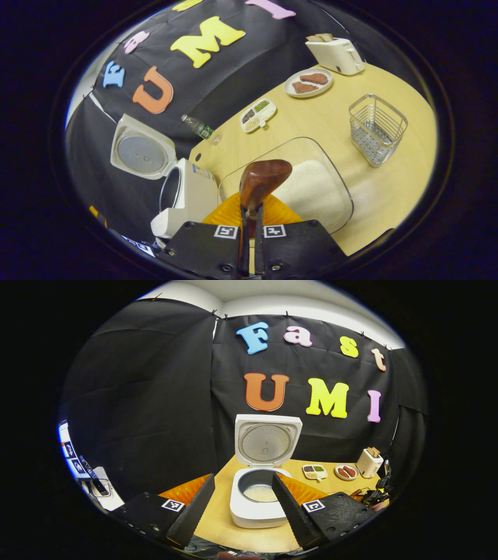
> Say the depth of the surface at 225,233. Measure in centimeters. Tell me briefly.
5.8 cm from the camera.
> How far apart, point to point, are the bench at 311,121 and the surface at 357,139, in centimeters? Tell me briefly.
About 16.0 cm.
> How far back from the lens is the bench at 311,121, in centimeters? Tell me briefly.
The bench at 311,121 sits about 32.3 cm away.
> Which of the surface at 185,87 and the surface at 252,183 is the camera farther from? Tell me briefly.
That's the surface at 185,87.
